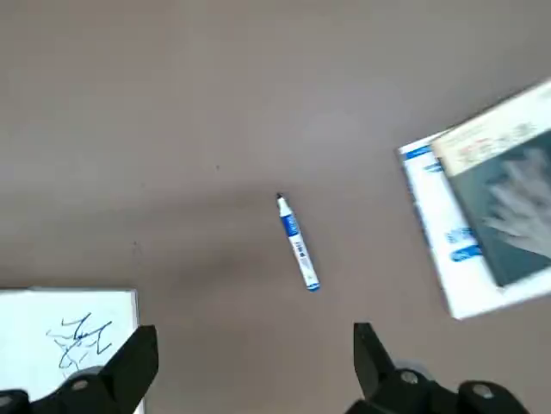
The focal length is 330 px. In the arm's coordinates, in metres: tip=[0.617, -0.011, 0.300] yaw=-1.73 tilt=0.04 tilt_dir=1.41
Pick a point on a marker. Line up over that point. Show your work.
Marker: pixel (286, 213)
Going straight down, the gripper lands at: (278, 224)
Gap right in the picture ≈ 0.010 m
Gap up in the picture ≈ 0.017 m
Picture right, in the arm's axes = (cos(yaw), sin(yaw)) = (cos(-1.73), sin(-1.73)) = (-0.159, -0.987)
Picture up, in the arm's axes = (-sin(yaw), cos(yaw)) = (0.987, -0.159)
Move = gap right × picture right + gap up × picture up = 0.010 × (-0.159, -0.987) + 0.017 × (0.987, -0.159) = (0.015, -0.013) m
Goal = tip + move = (0.617, -0.011) + (0.015, -0.013) = (0.632, -0.024) m
Distance to move = √(0.015² + (-0.013)²) = 0.01985 m
Lined up already (within 0.02 m)? 0.01985 < 0.02, so yes
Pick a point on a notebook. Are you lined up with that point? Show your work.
Notebook: pixel (58, 332)
Going straight down, the gripper lands at: (278, 224)
Gap right in the picture ≈ -0.311 m
Gap up in the picture ≈ -0.151 m
Picture right, in the arm's axes = (cos(yaw), sin(yaw)) = (cos(-1.73), sin(-1.73)) = (-0.159, -0.987)
Picture up, in the arm's axes = (-sin(yaw), cos(yaw)) = (0.987, -0.159)
Move = gap right × picture right + gap up × picture up = -0.311 × (-0.159, -0.987) + (-0.151) × (0.987, -0.159) = (-0.100, 0.331) m
Goal = tip + move = (0.617, -0.011) + (-0.100, 0.331) = (0.517, 0.320) m
Distance to move = √((-0.100)² + 0.331²) = 0.346 m
Lined up (within 0.02 m)? 0.346 ≥ 0.02, so no
